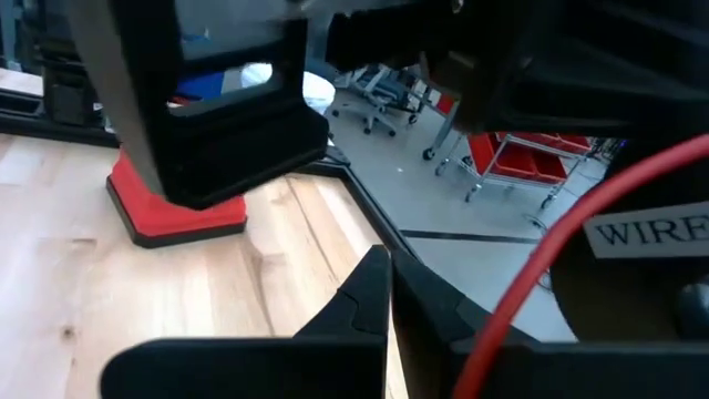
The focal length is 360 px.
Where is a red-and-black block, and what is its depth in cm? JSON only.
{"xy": [161, 223], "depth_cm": 32.4}
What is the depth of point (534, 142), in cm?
288.8
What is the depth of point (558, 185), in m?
3.443
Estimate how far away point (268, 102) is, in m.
0.063
